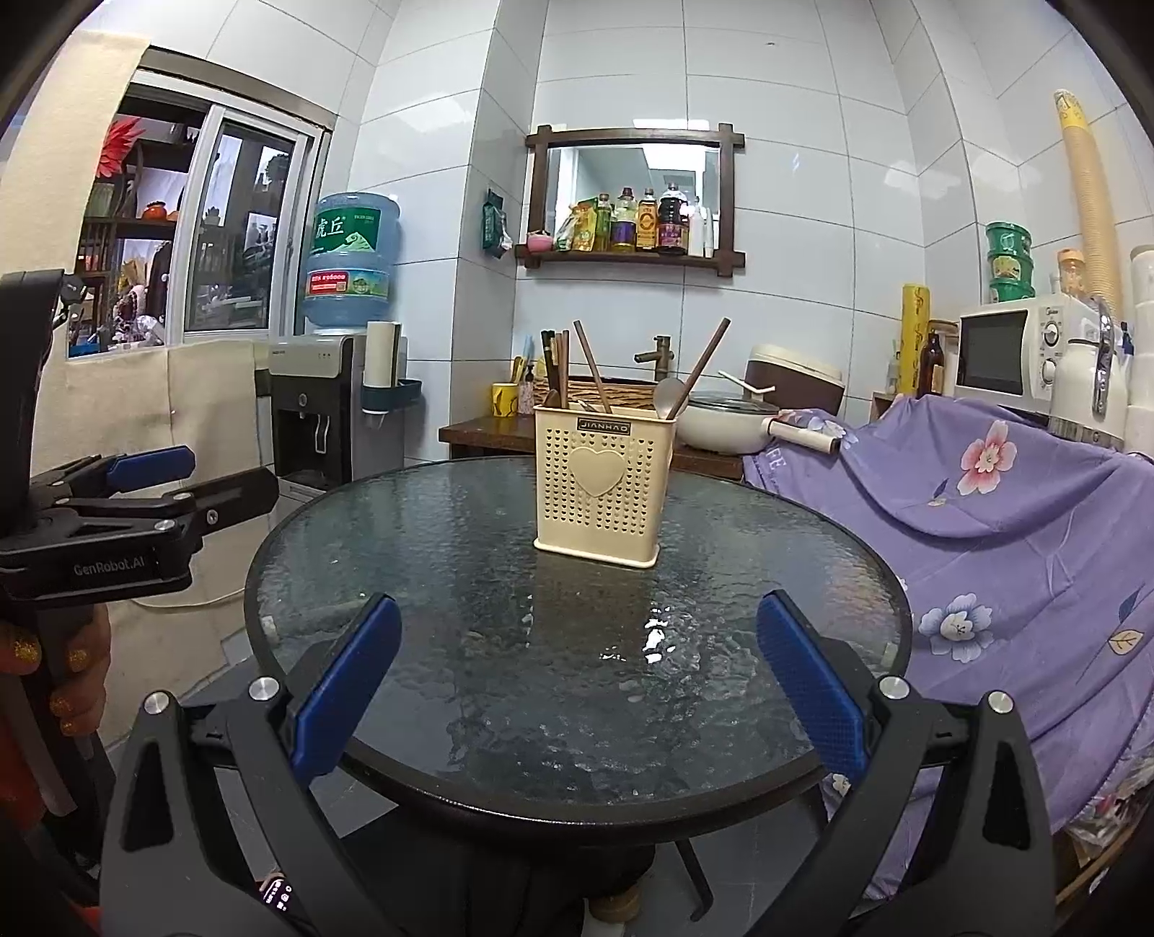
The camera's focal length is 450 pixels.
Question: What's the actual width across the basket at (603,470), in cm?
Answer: 13.5 cm or so.

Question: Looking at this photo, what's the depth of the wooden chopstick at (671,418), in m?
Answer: I'd estimate 0.421 m.

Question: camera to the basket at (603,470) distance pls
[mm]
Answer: Around 441 mm.

